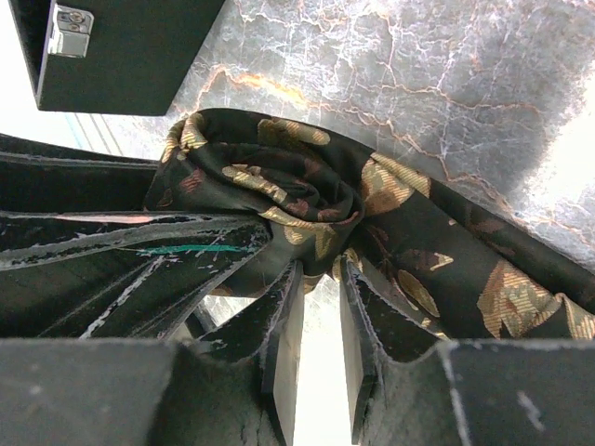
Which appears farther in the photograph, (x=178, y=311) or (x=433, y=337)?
(x=178, y=311)

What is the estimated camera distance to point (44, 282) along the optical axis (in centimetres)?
10.1

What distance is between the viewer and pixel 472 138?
0.417 feet

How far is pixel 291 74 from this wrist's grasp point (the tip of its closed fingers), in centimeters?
9.5

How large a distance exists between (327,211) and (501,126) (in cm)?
6.0

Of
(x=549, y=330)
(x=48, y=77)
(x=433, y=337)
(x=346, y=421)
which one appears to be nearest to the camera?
(x=433, y=337)

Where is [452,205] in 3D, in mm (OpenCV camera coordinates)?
(52, -6, 131)

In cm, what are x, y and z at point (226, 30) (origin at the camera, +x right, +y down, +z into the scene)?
(-3.8, -10.5, 22.2)

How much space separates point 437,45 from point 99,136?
1.196 ft

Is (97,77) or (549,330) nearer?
(549,330)

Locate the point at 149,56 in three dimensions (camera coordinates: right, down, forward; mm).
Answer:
(-84, -95, 235)

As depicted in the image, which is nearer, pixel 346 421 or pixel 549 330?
pixel 549 330

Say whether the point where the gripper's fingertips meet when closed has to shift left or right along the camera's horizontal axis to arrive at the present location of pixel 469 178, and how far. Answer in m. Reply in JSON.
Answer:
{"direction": "right", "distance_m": 0.048}

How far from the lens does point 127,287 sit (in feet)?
0.380

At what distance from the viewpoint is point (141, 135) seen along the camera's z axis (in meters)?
0.329

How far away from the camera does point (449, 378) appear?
33 millimetres

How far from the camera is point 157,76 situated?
0.253m

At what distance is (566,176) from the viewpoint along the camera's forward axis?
10.8cm

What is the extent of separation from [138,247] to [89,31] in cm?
14.9

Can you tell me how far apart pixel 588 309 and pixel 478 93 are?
7.1 cm

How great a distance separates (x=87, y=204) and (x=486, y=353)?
12.7cm

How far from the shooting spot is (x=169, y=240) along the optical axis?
4.52 inches

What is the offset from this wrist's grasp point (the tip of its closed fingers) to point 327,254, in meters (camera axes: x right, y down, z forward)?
(0.002, -0.006, -0.005)

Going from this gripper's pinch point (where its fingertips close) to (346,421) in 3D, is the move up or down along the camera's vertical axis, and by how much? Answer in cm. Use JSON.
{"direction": "down", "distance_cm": 7.9}

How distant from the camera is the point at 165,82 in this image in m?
0.260

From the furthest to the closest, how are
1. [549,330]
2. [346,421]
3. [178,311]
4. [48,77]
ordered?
[48,77], [346,421], [178,311], [549,330]
